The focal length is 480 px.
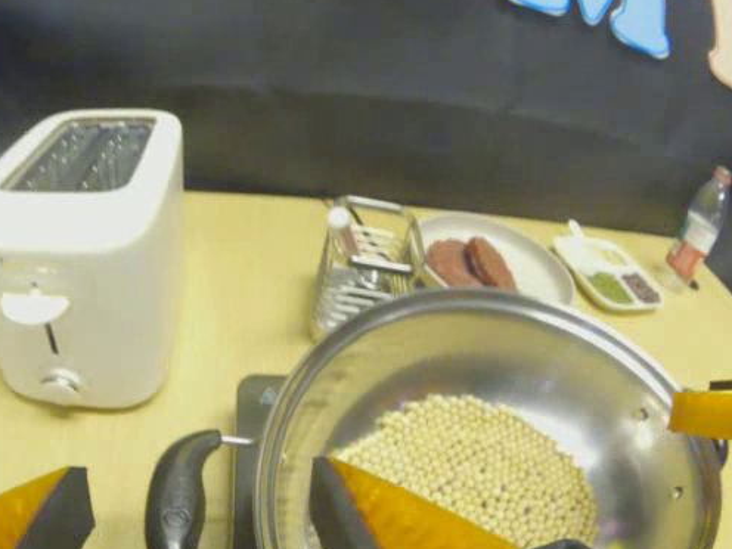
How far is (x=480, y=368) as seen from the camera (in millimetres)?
305

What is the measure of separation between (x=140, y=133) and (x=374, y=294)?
262 millimetres

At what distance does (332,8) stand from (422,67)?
144 mm

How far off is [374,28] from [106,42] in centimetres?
32.8

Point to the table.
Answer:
(16, 439)

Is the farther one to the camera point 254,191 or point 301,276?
point 254,191

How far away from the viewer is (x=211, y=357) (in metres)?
0.389

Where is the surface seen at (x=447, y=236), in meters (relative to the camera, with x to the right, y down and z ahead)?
(0.112, -0.055, 0.627)

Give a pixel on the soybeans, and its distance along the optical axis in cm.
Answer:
(480,467), 26.2 cm

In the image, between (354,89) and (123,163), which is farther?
(354,89)

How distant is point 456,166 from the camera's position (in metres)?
0.673

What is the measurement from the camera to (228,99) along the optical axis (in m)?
0.530

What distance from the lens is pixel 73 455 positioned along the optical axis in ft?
0.888

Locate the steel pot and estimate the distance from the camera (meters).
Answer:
[503, 381], 0.310 meters

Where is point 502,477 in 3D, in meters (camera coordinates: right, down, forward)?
(0.095, 0.135, 0.259)

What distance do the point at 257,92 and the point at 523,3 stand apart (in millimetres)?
415

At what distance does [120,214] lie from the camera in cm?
24.2

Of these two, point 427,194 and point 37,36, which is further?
point 427,194

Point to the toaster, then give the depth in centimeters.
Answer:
(68,247), 21.5 centimeters

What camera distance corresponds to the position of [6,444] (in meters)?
0.254

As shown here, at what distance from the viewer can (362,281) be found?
1.352 feet
